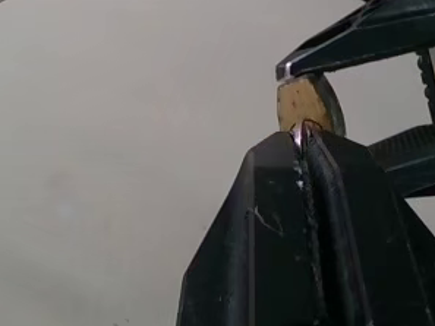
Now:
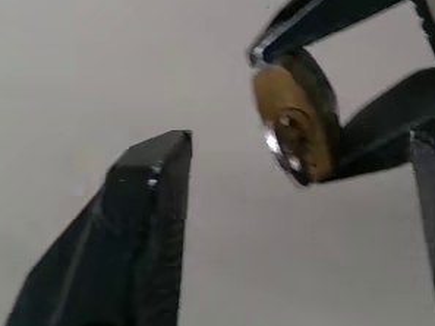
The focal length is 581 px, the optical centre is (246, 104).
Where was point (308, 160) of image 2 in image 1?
moved
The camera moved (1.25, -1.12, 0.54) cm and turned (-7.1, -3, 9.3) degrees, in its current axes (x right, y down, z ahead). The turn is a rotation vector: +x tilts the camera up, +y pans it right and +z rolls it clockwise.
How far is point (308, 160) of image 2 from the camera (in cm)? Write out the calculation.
Same point in image 1: it moved, so can't triangulate
Estimated depth ≈ 12.5 cm
